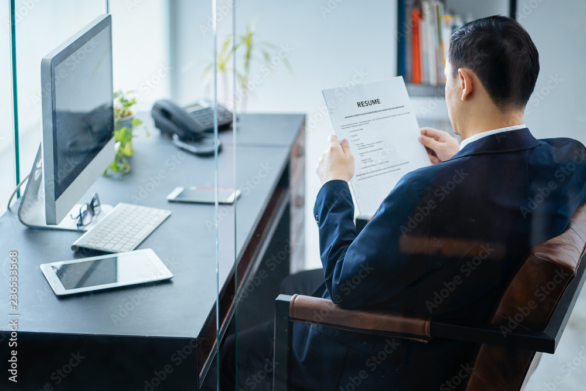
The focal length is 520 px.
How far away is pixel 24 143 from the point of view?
67.9 inches

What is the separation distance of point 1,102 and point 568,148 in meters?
1.54

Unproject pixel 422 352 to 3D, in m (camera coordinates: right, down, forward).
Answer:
(0.25, 0.30, 1.00)

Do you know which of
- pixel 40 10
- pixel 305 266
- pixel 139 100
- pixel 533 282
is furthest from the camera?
pixel 139 100

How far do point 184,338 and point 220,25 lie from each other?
0.55 meters

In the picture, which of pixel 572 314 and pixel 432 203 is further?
pixel 572 314

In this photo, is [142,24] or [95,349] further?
[142,24]

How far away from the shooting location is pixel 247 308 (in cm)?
105

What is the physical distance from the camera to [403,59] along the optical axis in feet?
3.70

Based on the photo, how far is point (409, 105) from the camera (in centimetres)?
109

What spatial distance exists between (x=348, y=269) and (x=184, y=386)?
1.16 ft

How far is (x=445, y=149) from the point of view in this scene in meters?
1.09

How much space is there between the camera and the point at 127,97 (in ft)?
6.52

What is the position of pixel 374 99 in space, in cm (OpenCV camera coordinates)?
(17, -19, 107)

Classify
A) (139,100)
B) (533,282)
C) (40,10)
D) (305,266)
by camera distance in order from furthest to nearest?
(139,100) → (40,10) → (305,266) → (533,282)

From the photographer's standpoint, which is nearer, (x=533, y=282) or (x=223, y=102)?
(x=533, y=282)

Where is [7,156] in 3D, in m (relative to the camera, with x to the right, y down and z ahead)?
(-0.90, -0.12, 1.65)

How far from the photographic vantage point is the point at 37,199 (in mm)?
1380

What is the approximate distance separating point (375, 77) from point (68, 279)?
2.49ft

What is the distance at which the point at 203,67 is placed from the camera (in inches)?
119

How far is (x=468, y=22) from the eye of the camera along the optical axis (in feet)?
3.19

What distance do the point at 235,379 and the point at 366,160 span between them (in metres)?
0.53

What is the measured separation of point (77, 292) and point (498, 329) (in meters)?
0.79
